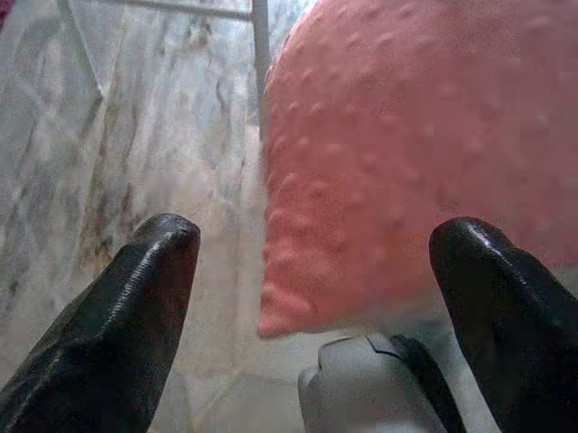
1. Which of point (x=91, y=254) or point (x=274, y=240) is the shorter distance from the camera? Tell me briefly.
Point (x=274, y=240) sits closer.
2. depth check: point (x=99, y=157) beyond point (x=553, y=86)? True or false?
True
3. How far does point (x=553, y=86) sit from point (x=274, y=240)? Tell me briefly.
About 12.5 cm.
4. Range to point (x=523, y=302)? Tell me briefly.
6.3 cm, roughly.
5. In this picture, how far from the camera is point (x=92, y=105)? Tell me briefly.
Its depth is about 74.7 cm.
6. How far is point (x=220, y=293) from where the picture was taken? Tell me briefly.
I'd say 54.9 cm.
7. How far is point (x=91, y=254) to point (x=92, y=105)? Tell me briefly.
32.3 cm or so.
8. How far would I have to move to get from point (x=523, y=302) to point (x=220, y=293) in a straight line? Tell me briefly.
51.6 cm
